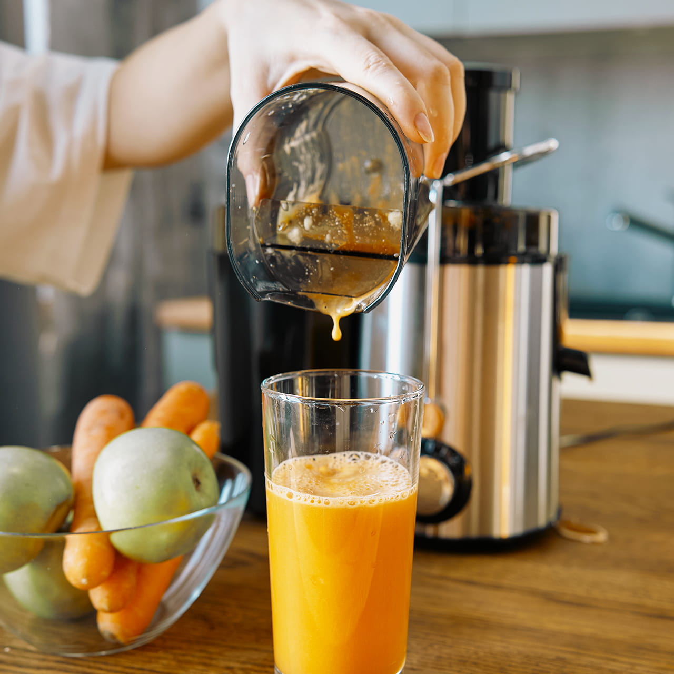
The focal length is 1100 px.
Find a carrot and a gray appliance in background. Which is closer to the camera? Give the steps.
Carrot: pixel (83, 457), depth ≈ 64.4 cm
Gray appliance in background: pixel (464, 347), depth ≈ 72.3 cm
Compare the depths: 64.4 < 72.3
Answer: carrot
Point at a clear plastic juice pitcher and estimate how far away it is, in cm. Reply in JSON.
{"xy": [322, 199], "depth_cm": 62.2}
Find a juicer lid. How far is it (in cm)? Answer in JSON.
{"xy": [493, 235], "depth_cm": 71.9}
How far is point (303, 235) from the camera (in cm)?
58.3
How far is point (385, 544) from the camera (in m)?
0.57
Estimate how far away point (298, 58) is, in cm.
60.9
